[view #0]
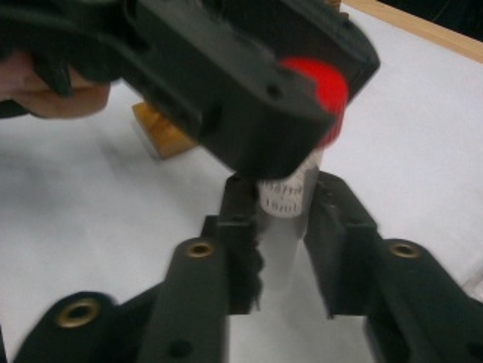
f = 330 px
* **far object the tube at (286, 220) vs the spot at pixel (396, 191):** spot at pixel (396, 191)
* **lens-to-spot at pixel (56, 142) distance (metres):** 0.298
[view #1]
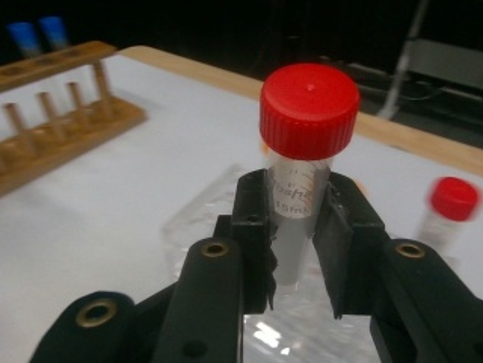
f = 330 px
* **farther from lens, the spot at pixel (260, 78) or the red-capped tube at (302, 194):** spot at pixel (260, 78)
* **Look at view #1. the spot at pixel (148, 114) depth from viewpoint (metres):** 0.438
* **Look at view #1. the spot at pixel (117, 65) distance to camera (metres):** 0.554
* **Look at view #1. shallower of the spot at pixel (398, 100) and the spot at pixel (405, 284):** spot at pixel (405, 284)
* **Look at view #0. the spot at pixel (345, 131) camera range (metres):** 0.295
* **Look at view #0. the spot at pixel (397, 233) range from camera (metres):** 0.223
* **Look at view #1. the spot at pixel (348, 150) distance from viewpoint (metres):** 0.380
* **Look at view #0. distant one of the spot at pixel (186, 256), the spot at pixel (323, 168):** spot at pixel (323, 168)
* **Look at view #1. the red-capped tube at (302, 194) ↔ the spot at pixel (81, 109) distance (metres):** 0.345
